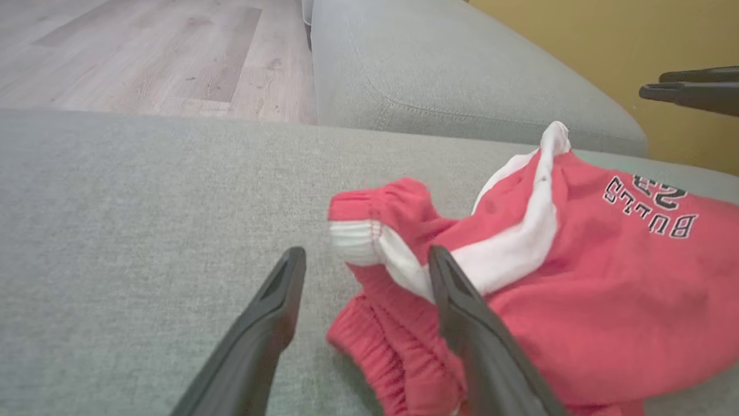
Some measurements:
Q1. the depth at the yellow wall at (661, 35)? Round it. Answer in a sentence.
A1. The yellow wall at (661, 35) sits 61 cm from the camera.

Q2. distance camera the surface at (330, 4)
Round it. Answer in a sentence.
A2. The surface at (330, 4) lies at roughly 90 cm from the camera.

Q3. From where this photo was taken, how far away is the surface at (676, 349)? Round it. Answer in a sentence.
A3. From the viewpoint of this photo, the surface at (676, 349) is 11 cm away.

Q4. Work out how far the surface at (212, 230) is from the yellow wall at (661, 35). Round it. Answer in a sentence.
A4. Measured point to point, the surface at (212, 230) and the yellow wall at (661, 35) are 87 cm apart.

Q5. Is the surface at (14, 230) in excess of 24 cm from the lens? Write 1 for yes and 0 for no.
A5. 0

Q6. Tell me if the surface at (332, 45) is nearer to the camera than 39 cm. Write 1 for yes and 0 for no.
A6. 0

